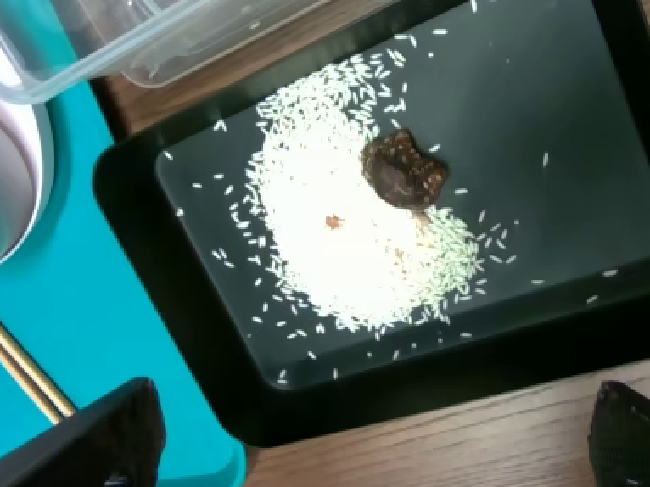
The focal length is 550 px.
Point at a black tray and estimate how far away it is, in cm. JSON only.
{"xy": [538, 82], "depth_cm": 25.8}
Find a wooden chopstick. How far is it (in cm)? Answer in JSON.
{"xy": [7, 362], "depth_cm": 38.6}
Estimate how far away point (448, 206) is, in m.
0.284
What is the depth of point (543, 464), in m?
0.320
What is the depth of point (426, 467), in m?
0.340
